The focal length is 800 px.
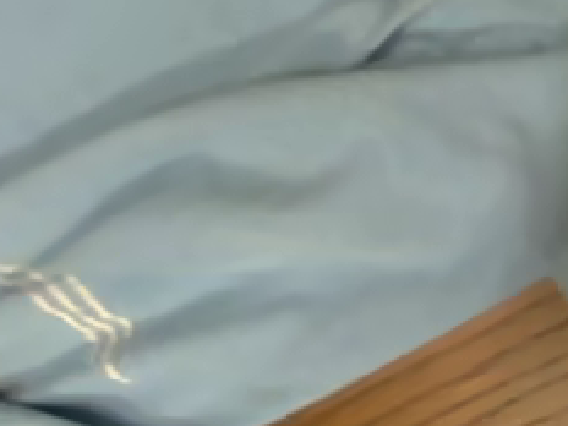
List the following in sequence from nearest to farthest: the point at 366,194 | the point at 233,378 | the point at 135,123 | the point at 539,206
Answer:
the point at 539,206, the point at 366,194, the point at 135,123, the point at 233,378

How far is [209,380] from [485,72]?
0.17 metres

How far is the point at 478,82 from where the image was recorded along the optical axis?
257 mm

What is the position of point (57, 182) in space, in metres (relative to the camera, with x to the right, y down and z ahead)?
(-0.087, -0.012, 0.325)

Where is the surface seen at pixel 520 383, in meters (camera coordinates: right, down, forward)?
(0.088, 0.063, 0.286)

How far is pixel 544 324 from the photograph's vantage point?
0.906 feet

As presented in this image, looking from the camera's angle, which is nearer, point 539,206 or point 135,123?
point 539,206

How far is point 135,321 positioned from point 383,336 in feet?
0.34

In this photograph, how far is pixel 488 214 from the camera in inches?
10.64

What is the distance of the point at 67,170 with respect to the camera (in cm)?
32.1

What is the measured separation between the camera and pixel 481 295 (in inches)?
11.05

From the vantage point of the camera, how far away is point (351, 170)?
0.28 metres

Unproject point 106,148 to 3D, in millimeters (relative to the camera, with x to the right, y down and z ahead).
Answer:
(-66, -25, 313)

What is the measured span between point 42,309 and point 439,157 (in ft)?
0.59

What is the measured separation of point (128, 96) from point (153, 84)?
0.01m

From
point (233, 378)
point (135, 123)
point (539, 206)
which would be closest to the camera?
point (539, 206)

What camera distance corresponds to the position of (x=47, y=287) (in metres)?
0.34

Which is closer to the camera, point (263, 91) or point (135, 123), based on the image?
point (263, 91)

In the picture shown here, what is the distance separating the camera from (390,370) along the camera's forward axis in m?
0.30

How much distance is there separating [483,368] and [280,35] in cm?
14.1

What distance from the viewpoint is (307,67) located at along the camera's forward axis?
27.6 cm

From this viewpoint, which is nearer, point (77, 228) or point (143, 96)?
point (143, 96)

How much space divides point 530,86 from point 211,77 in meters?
0.11
